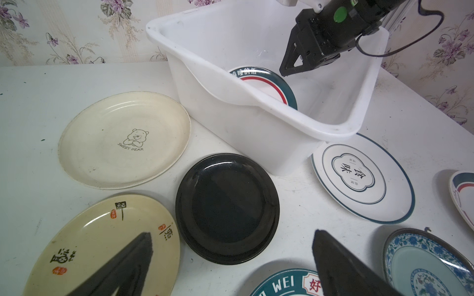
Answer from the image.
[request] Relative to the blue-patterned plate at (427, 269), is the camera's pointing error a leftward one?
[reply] yes
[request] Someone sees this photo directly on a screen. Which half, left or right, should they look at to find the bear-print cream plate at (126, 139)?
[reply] left
